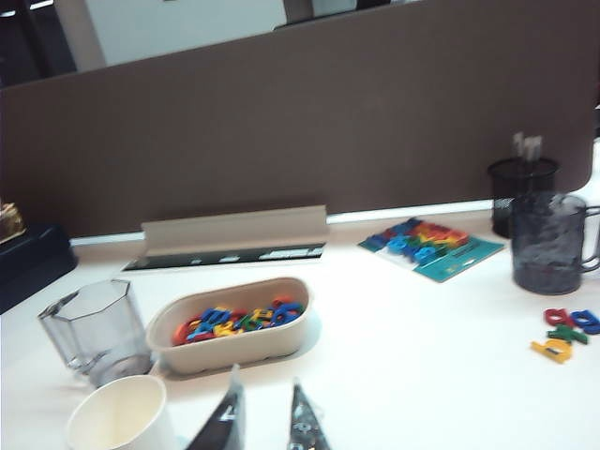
In the image, which direction should the white paper cup be nudged to increase its distance from the dark mug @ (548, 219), right or left?
left
If you crop this photo from the bottom edge upward, is the white paper cup the last of the two to be cut away, compared with the dark mug?
no
If the items were listed from top to bottom as they appear in the image, would the dark mug come before the white paper cup?
yes
To push the dark mug away from the white paper cup, should I put my hand on the right or left side of the dark mug, as seen from the camera?
left
